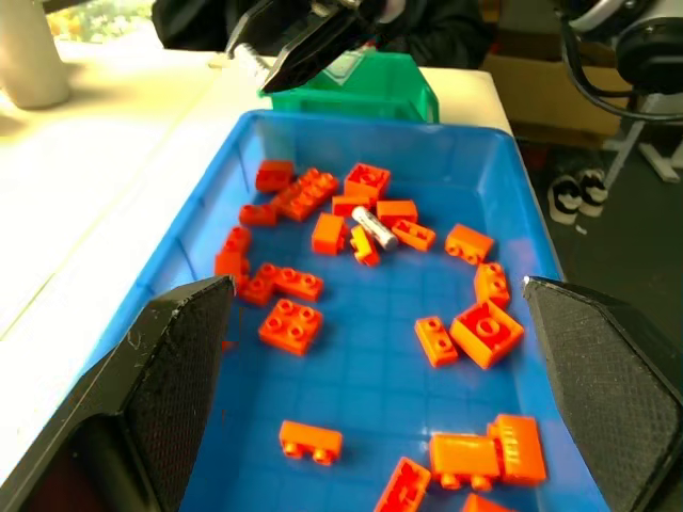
How far from the camera would you say point (x=472, y=122) is?
0.500 m
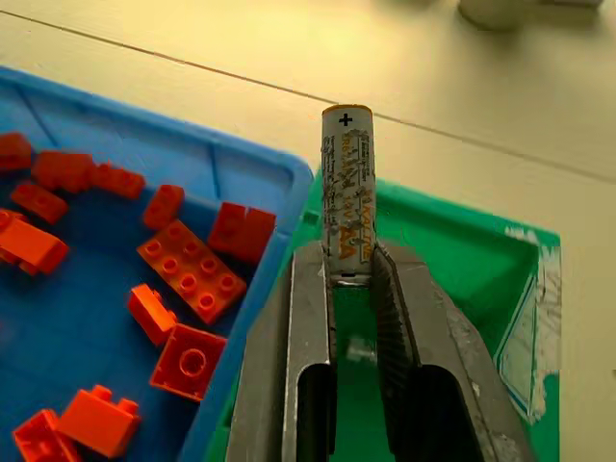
How far from the camera would you say point (x=534, y=273) is?
0.165 m
